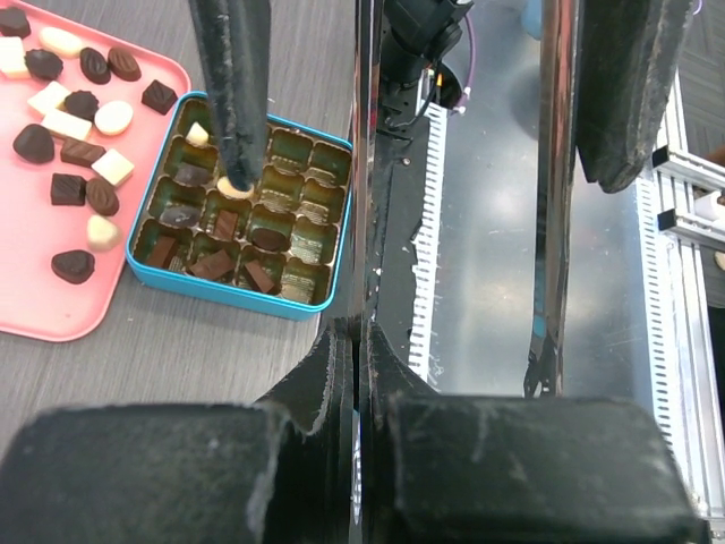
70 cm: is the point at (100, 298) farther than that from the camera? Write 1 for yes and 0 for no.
0
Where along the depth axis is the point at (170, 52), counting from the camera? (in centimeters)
The point at (170, 52) sits about 48.1 cm away.
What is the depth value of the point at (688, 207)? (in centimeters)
Around 71.7 cm.
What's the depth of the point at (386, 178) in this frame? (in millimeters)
534 mm, roughly.
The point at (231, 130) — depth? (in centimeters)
I'd estimate 8.2 cm.
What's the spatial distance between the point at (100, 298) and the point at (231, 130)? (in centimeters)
They're about 38.0 cm apart.
